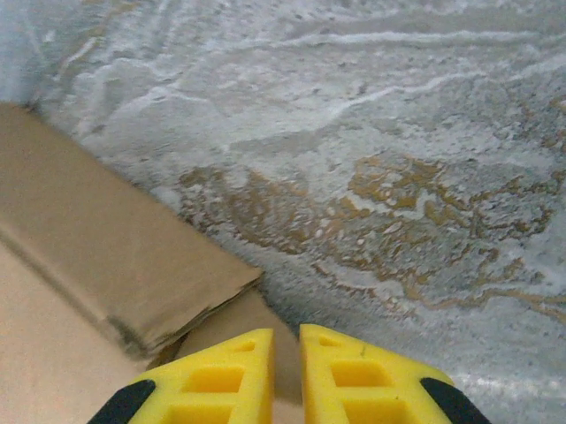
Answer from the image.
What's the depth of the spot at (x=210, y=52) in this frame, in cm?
Around 11.1 cm.
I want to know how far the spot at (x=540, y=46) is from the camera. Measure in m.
Around 0.071 m.
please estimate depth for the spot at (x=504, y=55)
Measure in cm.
Around 7.5 cm.
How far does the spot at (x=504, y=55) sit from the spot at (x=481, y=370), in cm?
Around 8.4 cm.
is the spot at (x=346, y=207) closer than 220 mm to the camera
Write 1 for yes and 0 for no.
1
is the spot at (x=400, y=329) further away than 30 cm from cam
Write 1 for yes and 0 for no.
0
